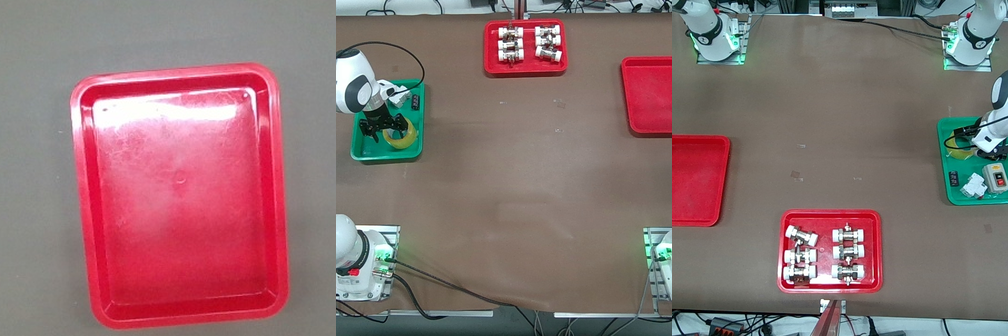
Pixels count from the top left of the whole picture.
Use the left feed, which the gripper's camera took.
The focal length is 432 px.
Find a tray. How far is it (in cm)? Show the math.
Location: (185, 196)
Endpoints: (172, 70), (192, 322)
Apparent size = √((192 − 172)² + (322 − 70)²) = 253 px
Actual size ≈ 32.8 cm
Depth = focal length × actual size / apparent size = 432 × 32.8 / 253 = 56.0 cm
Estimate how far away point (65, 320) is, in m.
0.604
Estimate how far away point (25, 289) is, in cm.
59.9
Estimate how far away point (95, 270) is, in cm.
56.8
